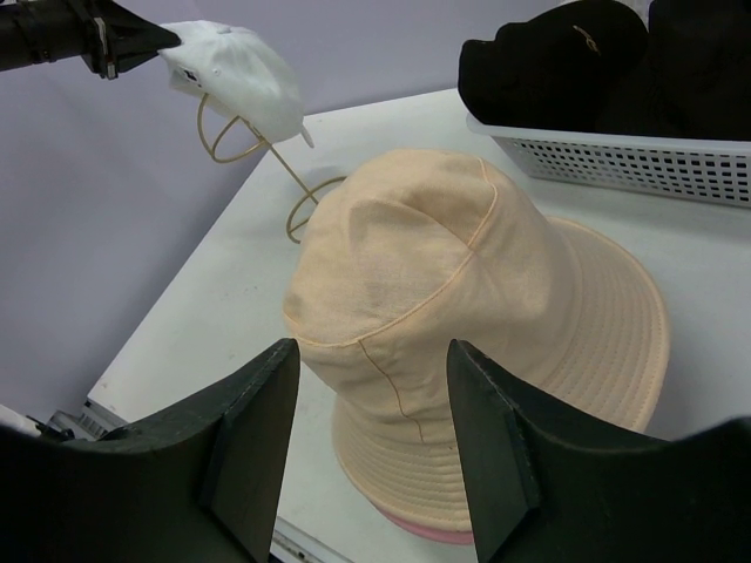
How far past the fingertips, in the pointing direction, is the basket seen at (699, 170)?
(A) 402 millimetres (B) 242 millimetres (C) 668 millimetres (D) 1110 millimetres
(B) 242 millimetres
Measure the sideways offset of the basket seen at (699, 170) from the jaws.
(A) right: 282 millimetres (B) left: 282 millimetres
(A) right: 282 millimetres
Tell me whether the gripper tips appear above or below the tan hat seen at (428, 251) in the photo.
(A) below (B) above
(A) below
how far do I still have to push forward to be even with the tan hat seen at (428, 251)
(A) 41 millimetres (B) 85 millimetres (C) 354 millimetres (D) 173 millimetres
(B) 85 millimetres
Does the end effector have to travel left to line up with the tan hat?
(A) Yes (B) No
(B) No
